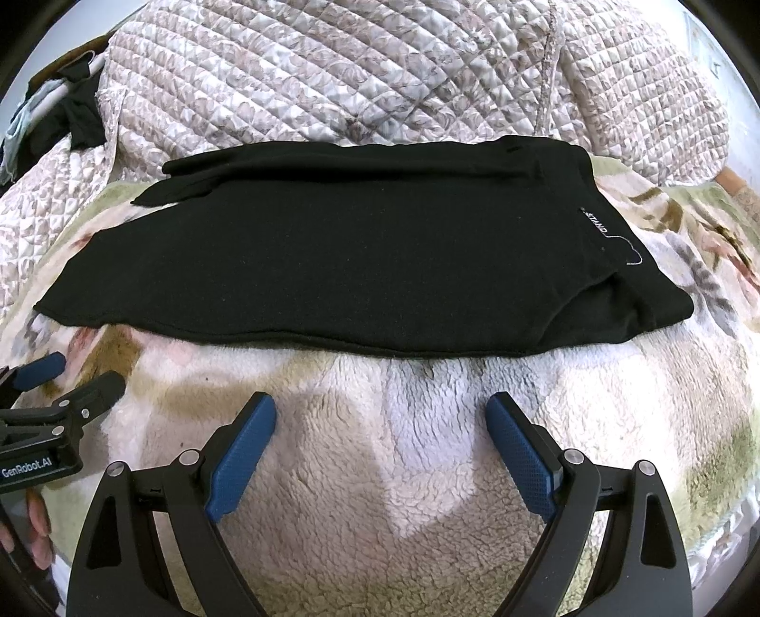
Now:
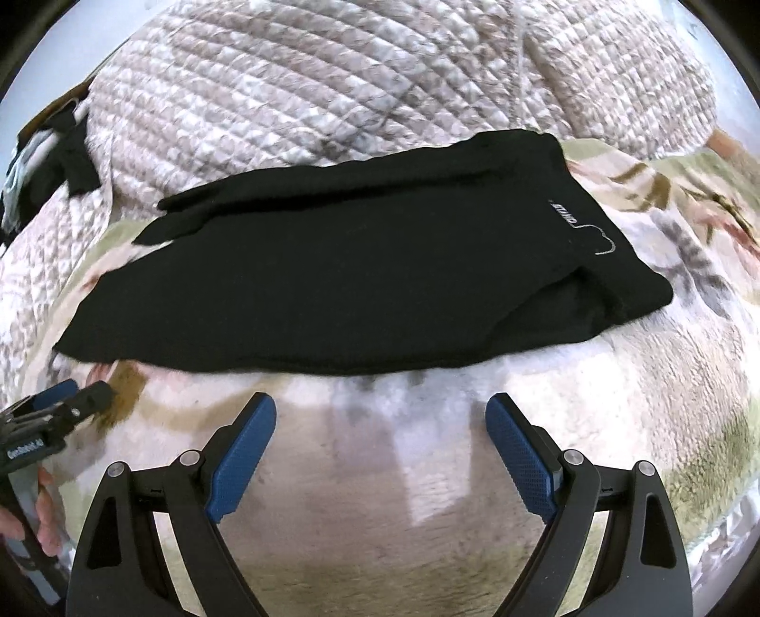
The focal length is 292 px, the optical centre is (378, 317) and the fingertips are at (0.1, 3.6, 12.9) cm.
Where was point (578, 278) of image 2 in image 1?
[611, 285]
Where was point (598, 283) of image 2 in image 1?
[630, 290]
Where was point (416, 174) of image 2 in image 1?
[443, 166]
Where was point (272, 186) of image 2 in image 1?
[292, 157]
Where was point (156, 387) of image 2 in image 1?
[154, 358]
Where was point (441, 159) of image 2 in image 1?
[468, 155]
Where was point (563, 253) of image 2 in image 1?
[597, 259]
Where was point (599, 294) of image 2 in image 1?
[631, 302]
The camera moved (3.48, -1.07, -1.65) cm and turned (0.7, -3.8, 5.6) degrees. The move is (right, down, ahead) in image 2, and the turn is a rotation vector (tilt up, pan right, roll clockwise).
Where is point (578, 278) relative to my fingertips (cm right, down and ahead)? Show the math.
Same point in image 1: (611, 285)
Lens distortion: too large to triangulate
Estimated depth ≈ 15.2 cm
Right of the camera ≈ 12.7 cm
Down from the camera ≈ -2.5 cm
Offset = (right, down, depth) - fingertips = (12.7, -2.5, 15.2) - (0.1, 3.6, 12.9) = (12.6, -6.1, 2.3) cm
Between the fingers? no
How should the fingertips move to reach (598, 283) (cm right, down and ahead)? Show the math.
Same point in image 1: (630, 290)
Lens distortion: too large to triangulate
Estimated depth ≈ 14.2 cm
Right of the camera ≈ 13.6 cm
Down from the camera ≈ -2.1 cm
Offset = (right, down, depth) - fingertips = (13.6, -2.1, 14.2) - (0.1, 3.6, 12.9) = (13.5, -5.7, 1.3) cm
Between the fingers? no
